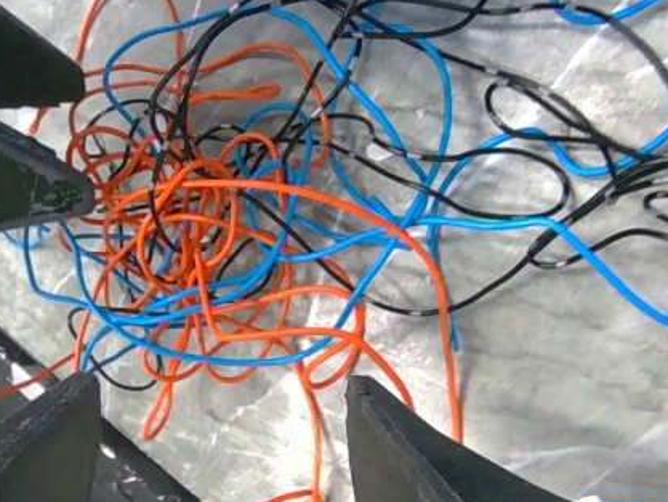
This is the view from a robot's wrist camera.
Measured from the camera, pixel (646, 105) is 16 cm away.
Measured from the camera, pixel (276, 300) is 21 cm away.
Measured from the camera, pixel (587, 108) is 17 cm away.
Measured from the camera, pixel (486, 310) is 18 cm away.
Measured from the camera, pixel (300, 161) is 21 cm away.
Measured from the camera, pixel (300, 170) is 21 cm away.
